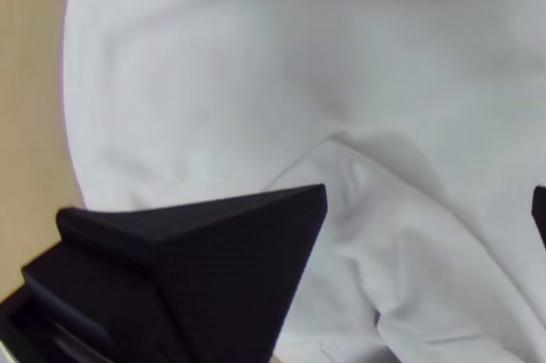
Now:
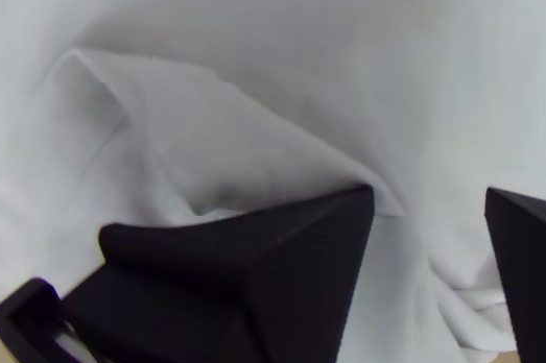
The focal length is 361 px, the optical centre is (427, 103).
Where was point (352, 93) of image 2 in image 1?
[499, 187]
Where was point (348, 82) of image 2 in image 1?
[497, 181]
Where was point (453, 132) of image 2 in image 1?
out of view
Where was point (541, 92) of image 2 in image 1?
out of view
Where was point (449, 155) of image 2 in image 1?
out of view
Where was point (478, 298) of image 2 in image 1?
out of view
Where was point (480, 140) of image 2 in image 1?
out of view
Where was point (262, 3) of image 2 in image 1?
[452, 132]
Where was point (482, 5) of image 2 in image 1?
out of view
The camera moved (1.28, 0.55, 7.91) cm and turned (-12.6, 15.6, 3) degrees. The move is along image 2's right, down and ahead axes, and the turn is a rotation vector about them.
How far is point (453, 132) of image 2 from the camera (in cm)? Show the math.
Match in image 1: out of view, so can't triangulate
Depth ≈ 16.2 cm
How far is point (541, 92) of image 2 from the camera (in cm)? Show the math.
Match in image 1: out of view, so can't triangulate
Depth ≈ 19.9 cm
